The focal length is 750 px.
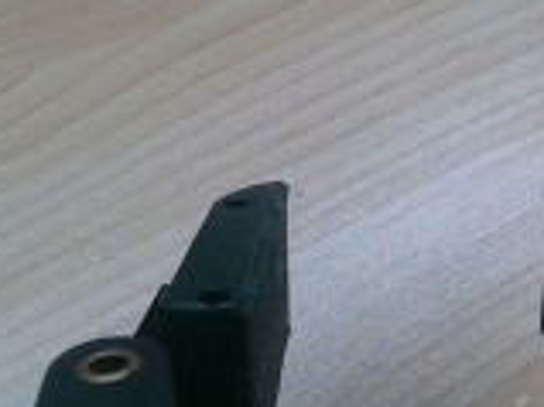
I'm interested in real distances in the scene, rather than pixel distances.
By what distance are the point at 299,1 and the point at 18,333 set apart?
108 mm

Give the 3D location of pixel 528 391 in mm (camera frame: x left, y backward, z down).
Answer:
(-49, -136, 36)

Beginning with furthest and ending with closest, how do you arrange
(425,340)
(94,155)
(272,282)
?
(94,155)
(425,340)
(272,282)

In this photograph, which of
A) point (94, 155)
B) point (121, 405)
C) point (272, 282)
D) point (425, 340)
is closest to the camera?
point (121, 405)

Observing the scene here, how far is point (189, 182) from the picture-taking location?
16.6 cm

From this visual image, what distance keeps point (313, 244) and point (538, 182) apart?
0.05m

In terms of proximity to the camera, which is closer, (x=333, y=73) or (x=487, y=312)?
(x=487, y=312)

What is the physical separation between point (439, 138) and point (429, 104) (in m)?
0.01

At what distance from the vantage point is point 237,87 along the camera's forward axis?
0.594ft

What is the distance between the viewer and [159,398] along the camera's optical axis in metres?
0.07

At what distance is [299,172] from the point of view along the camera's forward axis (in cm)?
16.6

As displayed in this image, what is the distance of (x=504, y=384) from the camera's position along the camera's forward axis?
0.450 feet

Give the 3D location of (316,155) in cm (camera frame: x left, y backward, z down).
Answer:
(-1.1, -16.9, -1.1)

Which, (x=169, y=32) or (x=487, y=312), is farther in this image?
(x=169, y=32)

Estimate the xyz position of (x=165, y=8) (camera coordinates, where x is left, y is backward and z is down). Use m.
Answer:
(0.027, -0.197, -0.051)

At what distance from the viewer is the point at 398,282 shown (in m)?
0.15

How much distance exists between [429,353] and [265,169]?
5.5 cm

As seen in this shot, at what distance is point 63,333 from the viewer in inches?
5.80

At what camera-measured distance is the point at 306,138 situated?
0.17 meters

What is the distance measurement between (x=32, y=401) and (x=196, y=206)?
5.0cm

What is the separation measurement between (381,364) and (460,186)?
4.6 cm

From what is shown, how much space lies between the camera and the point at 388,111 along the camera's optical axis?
0.17 metres

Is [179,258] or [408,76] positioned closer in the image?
[179,258]
